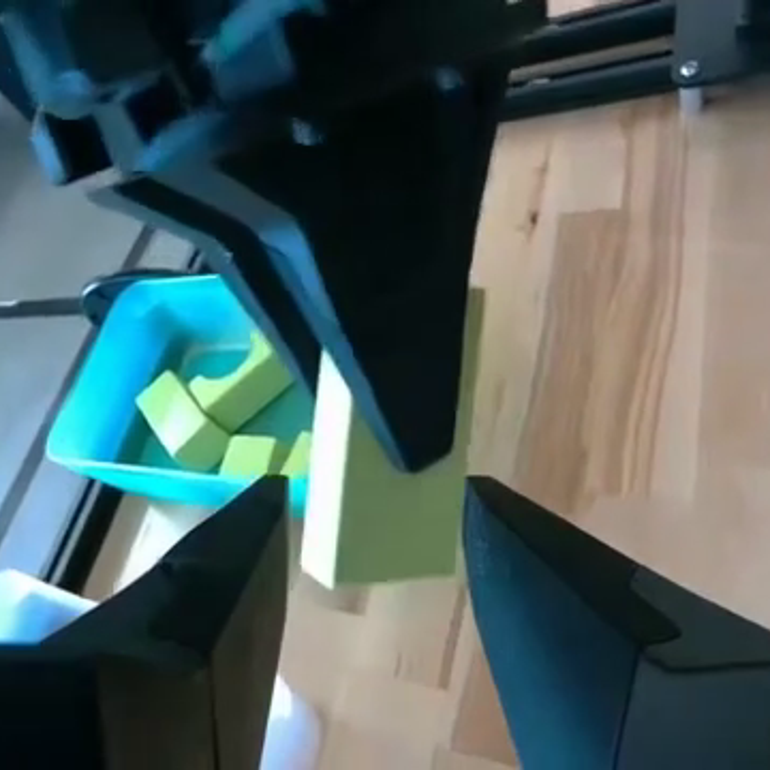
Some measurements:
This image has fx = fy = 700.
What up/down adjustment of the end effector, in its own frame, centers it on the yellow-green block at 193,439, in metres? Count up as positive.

-0.106

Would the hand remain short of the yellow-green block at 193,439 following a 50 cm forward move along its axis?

No.

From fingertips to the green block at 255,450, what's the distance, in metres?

0.261

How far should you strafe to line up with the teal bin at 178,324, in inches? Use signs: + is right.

-4.2

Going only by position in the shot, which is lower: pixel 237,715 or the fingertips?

Pixel 237,715.

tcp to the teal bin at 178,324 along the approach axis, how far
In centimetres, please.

34.3

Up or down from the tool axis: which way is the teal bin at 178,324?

down

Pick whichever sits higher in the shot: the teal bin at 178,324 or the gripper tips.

The teal bin at 178,324.

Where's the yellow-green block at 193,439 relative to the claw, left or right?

left

